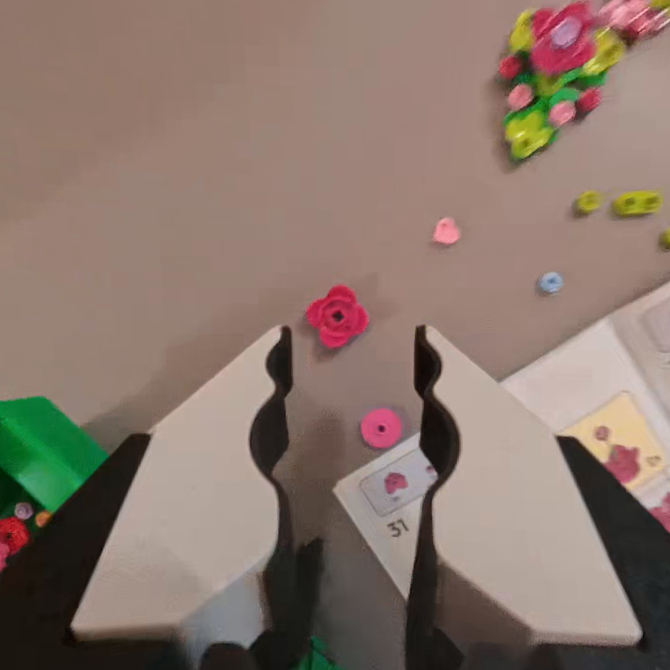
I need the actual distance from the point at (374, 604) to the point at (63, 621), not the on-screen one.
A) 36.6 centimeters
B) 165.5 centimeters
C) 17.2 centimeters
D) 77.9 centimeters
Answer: C) 17.2 centimeters
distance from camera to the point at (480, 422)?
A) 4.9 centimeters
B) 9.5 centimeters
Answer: B) 9.5 centimeters
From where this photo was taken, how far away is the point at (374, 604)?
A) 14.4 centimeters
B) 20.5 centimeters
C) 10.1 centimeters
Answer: B) 20.5 centimeters
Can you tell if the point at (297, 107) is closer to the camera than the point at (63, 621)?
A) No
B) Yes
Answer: A) No
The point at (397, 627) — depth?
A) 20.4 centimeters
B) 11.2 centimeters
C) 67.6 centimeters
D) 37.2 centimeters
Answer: A) 20.4 centimeters
